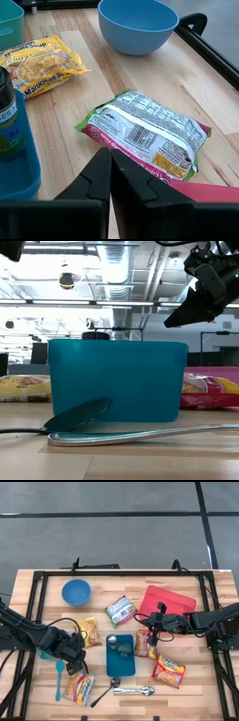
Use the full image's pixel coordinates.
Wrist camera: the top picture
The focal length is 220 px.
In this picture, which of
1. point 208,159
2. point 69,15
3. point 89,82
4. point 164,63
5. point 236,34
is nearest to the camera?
point 208,159

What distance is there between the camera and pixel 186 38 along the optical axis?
0.510 m

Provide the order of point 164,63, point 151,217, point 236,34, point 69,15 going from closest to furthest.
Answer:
point 151,217, point 164,63, point 69,15, point 236,34

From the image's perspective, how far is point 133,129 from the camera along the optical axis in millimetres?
265

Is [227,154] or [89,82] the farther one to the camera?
[89,82]

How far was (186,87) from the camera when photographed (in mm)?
400

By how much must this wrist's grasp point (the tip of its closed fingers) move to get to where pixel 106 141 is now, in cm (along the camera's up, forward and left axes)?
(-0.7, 14.8, 1.1)

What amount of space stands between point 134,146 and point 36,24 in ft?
1.198

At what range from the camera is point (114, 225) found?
0.223 m

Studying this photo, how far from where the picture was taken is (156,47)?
408 mm

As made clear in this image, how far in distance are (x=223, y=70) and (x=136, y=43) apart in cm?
18.1

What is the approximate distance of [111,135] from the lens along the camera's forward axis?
0.262m

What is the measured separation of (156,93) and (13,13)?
304 mm

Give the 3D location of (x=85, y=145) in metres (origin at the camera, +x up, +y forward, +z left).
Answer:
(-0.033, 0.280, 0.045)

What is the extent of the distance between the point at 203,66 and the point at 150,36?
0.145m

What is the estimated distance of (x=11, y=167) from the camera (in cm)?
23.8

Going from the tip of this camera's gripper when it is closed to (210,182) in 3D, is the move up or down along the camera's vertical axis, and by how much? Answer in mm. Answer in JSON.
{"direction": "down", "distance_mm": 59}

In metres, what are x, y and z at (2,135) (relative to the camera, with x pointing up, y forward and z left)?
(-0.016, 0.205, 0.119)

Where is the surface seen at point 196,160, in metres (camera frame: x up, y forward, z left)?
(-0.049, 0.272, -0.091)

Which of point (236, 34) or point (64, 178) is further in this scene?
point (236, 34)

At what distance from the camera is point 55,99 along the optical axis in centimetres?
32.1

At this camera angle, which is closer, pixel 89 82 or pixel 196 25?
pixel 89 82

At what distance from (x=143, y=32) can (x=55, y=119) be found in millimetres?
201

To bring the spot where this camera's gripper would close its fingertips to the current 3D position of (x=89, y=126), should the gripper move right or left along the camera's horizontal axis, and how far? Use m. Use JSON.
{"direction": "left", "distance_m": 0.033}

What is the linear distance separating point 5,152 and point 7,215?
0.742 ft

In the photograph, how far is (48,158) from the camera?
25.6 centimetres

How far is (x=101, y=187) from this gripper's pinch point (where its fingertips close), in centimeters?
4.4
